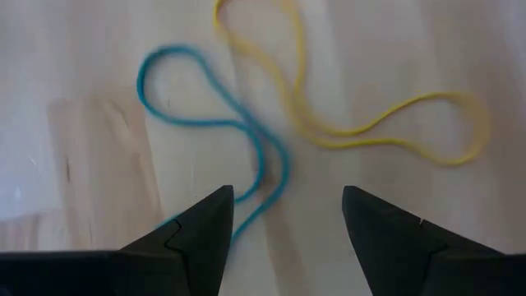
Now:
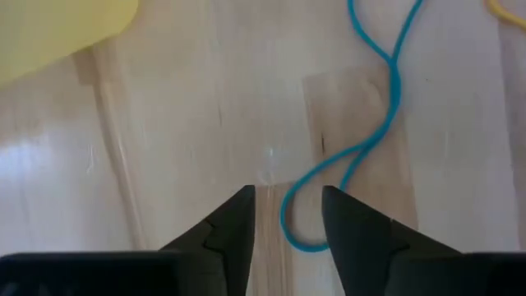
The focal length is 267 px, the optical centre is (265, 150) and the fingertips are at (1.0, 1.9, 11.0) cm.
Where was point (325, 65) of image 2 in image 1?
[72, 90]
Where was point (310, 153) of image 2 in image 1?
[55, 184]
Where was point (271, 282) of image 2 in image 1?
out of view
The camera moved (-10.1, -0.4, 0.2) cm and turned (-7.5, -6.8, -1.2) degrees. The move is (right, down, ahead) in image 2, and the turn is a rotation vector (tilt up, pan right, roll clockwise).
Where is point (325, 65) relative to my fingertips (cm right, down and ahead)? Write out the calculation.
Same point in image 1: (72, 90)
Lens distortion: small
Without the rotation = (72, 90) rotated by (7.5, 6.8, 1.2) degrees = (112, 54)
Shift in x = 112 − 325 = -213 px
Pixels from centre = 112 − 265 = -153 px
Depth = (focal length × move right − pixels from centre × move ahead) / shift = (267 × (-10.1) − (-153) × 0.2) / (-213) = (-2696.7 − (-30.6)) / (-213) = -2666.1 / (-213) = 12.5 cm
Right of the camera = (x − centre x) × depth / focal length = (325 − 265) × 12.5 / 267 = 2.8 cm
Down from the camera = (y − centre y) × depth / focal length = (65 − 150) × 12.5 / 267 = -4.0 cm
From the fingertips = (right, down, depth) − fingertips = (2.8, -4.0, 12.5) − (1.0, 1.9, 11.0) = (1.8, -5.9, 1.5) cm
Between the fingers? no
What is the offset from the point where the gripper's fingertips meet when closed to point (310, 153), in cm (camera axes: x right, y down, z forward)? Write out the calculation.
Same point in image 1: (55, 184)
Lens distortion: small
Without the rotation = (55, 184) rotated by (7.5, 6.8, 1.2) degrees = (103, 144)
Shift in x = 103 − 310 = -207 px
Pixels from centre = 103 − 265 = -162 px
Depth = (focal length × move right − pixels from centre × move ahead) / shift = (267 × (-10.1) − (-162) × 0.2) / (-207) = (-2696.7 − (-32.4)) / (-207) = -2664.3 / (-207) = 12.9 cm
Right of the camera = (x − centre x) × depth / focal length = (310 − 265) × 12.9 / 267 = 2.2 cm
Down from the camera = (y − centre y) × depth / focal length = (153 − 150) × 12.9 / 267 = 0.1 cm
From the fingertips = (right, down, depth) − fingertips = (2.2, 0.1, 12.9) − (1.0, 1.9, 11.0) = (1.2, -1.8, 1.9) cm
Between the fingers? no
